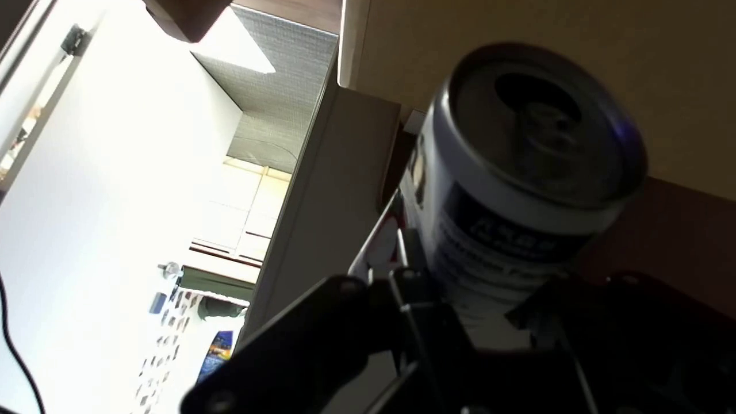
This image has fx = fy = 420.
**Question:** Depth estimate for the white can located at (517, 219), please. Give it in inches. Format: JSON
**Answer:** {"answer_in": 3.8}

**Question:** Relative to the camera, is point (284, 114) nearer than point (390, 78)? Format: JSON
**Answer:** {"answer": false}

**Question:** From the white can located at (517, 219), how far is point (27, 116), in inches? Format: JSON
**Answer:** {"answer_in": 82.0}

**Question:** Which sits closer to the camera, point (480, 120) or point (407, 269), in this frame? Format: JSON
**Answer:** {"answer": "point (480, 120)"}

**Question:** Depth to point (27, 116), please. Give it in inches. Format: JSON
**Answer:** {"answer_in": 64.3}

